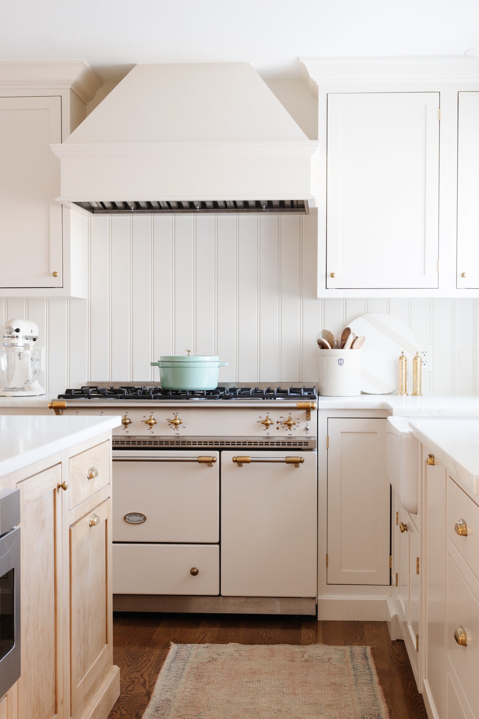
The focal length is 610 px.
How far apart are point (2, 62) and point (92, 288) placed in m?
1.13

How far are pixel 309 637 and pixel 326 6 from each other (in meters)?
2.46

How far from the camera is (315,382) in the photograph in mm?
3135

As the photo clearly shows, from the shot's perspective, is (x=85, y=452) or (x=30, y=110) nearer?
(x=85, y=452)

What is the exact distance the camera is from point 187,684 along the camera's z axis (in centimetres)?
205

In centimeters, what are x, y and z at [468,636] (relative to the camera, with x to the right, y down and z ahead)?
(45, 55, 120)

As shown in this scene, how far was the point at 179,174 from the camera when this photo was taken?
8.88 feet

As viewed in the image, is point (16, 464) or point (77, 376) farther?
point (77, 376)

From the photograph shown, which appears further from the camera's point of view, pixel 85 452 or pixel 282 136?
pixel 282 136

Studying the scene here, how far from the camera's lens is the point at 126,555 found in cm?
257

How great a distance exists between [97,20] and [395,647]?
2732 mm

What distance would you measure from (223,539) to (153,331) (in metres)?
1.18

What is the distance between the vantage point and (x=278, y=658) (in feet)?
7.32

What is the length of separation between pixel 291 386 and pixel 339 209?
86 centimetres

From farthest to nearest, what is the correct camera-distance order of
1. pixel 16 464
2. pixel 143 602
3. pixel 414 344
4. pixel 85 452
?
pixel 414 344 → pixel 143 602 → pixel 85 452 → pixel 16 464

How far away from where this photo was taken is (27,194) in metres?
2.91

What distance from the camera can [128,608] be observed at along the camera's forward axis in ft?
8.48

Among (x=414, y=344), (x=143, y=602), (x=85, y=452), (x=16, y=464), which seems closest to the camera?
(x=16, y=464)

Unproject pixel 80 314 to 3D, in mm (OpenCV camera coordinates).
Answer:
(-847, -237, 3238)

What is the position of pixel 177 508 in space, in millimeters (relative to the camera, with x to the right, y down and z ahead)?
(-259, 625, 2557)

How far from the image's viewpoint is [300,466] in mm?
2547

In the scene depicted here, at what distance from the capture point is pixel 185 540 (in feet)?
8.39

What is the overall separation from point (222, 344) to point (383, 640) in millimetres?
1565
